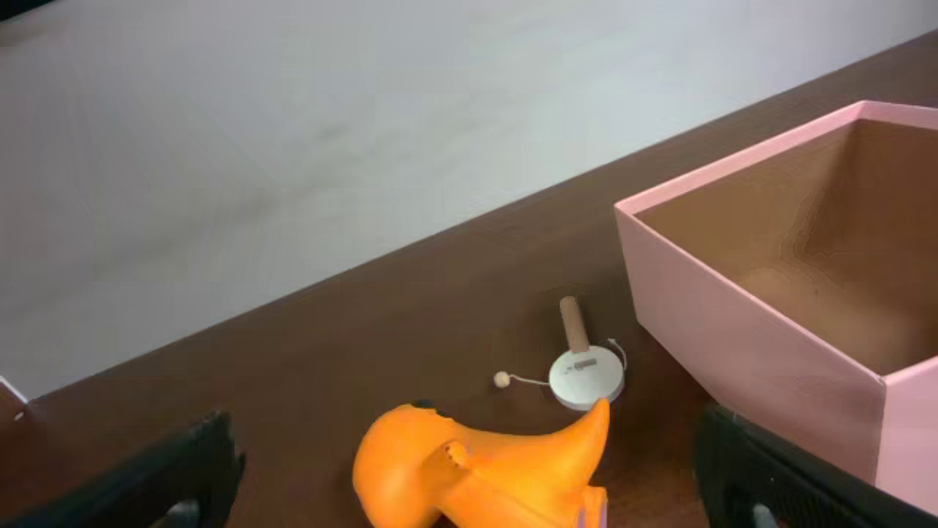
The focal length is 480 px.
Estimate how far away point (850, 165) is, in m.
0.334
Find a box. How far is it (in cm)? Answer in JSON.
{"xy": [780, 244], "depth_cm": 35.5}
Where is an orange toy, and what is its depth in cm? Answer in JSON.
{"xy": [490, 478], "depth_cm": 21.8}
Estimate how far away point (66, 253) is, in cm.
55.9
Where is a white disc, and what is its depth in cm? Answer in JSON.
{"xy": [588, 373], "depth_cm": 32.3}
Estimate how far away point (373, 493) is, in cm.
25.4
